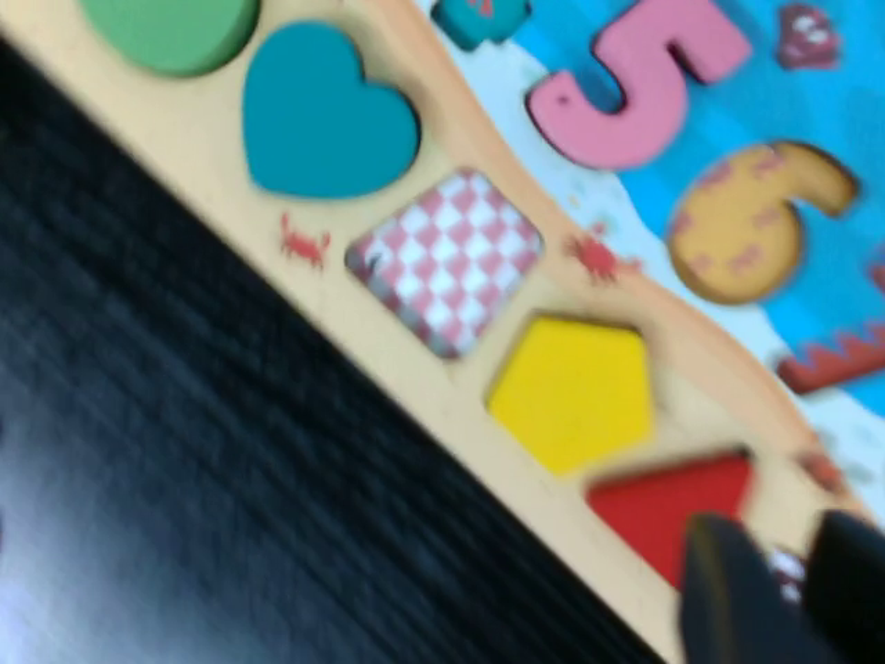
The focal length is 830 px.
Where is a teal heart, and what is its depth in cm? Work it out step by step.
Location: (324, 118)
Edges: (242, 110), (415, 110)
Size in the image = 415 − 242 = 173 px
Actual size ≈ 3.6 cm
Distance from the camera = focal length × actual size ÷ size in the image = 830 × 3.6 ÷ 173 = 17.3 cm
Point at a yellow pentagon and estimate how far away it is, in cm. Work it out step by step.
Location: (574, 394)
Edges: (493, 384), (654, 411)
Size in the image = √((654 − 493)² + (411 − 384)²) = 163 px
Actual size ≈ 3.6 cm
Distance from the camera = focal length × actual size ÷ size in the image = 830 × 3.6 ÷ 163 = 18.3 cm
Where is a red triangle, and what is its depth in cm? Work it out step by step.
Location: (665, 505)
Edges: (629, 544), (708, 458)
Size in the image = √((708 − 629)² + (544 − 458)²) = 117 px
Actual size ≈ 2.7 cm
Distance from the camera = focal length × actual size ÷ size in the image = 830 × 2.7 ÷ 117 = 19.2 cm
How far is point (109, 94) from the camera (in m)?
0.180
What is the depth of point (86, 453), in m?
0.192
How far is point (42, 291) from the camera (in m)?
0.187
